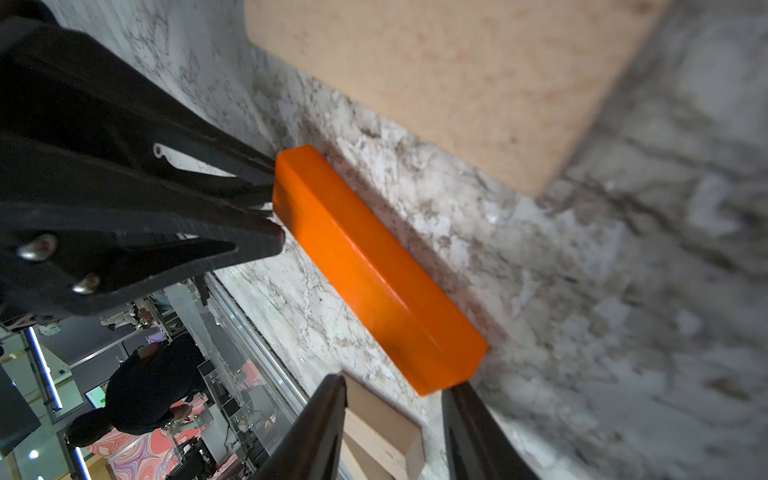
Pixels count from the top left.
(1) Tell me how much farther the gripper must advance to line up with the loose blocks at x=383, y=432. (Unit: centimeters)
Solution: ~1.5 centimeters
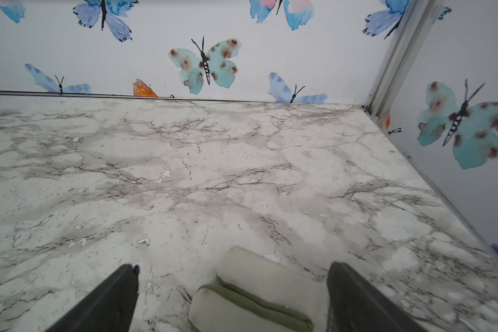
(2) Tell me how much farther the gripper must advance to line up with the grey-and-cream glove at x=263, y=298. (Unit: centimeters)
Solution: ~3.5 centimeters
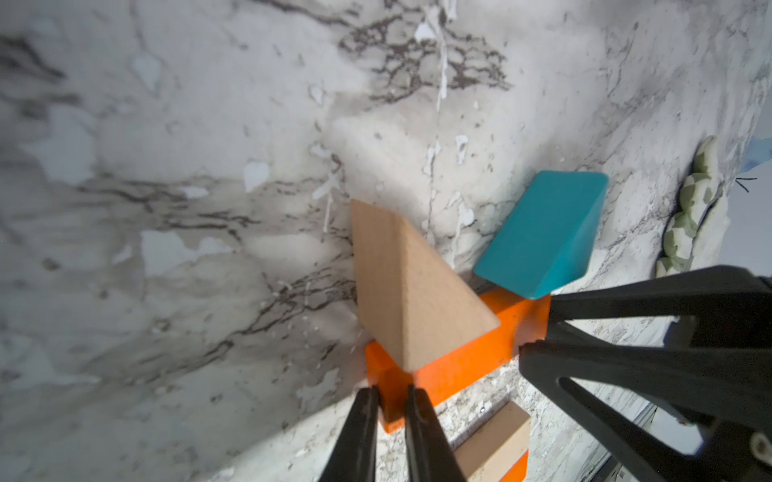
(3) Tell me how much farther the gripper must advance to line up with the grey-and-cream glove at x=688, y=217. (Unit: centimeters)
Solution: ~19.4 centimeters
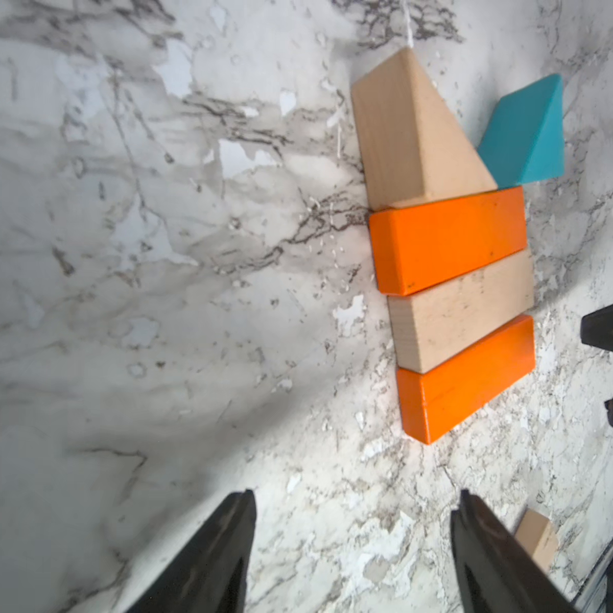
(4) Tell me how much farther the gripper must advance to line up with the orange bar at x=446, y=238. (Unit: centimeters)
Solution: ~6.9 centimeters
